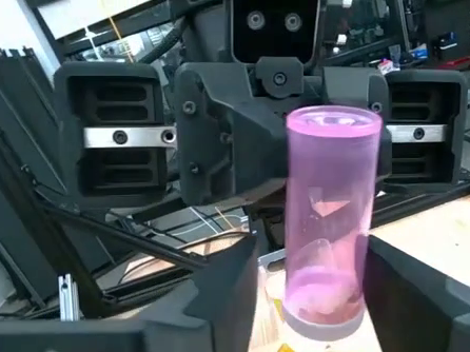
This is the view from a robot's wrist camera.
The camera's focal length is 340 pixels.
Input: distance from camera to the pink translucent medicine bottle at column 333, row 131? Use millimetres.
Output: About 81 millimetres
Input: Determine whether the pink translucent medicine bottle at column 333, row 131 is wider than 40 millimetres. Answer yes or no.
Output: No
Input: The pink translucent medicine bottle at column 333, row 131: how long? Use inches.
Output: About 2.6 inches
